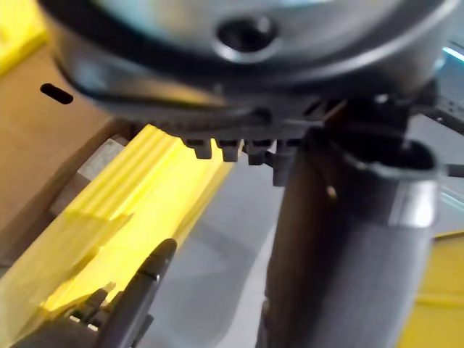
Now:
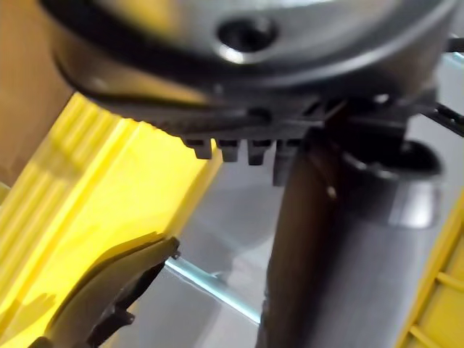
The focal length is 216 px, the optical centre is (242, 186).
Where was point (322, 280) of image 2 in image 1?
on the gripper
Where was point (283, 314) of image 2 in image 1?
on the gripper
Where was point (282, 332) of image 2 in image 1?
on the gripper
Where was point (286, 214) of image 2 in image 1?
on the gripper
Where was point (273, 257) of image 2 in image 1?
on the gripper
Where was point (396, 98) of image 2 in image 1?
on the gripper
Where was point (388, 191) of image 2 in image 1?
on the gripper
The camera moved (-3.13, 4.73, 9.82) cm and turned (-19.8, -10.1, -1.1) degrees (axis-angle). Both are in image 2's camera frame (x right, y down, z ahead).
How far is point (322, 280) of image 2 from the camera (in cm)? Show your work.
Same point in image 1: it moves with the camera, so can't triangulate
Depth ≈ 5.2 cm
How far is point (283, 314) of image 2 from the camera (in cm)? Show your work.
Same point in image 1: it moves with the camera, so can't triangulate
Depth ≈ 6.1 cm
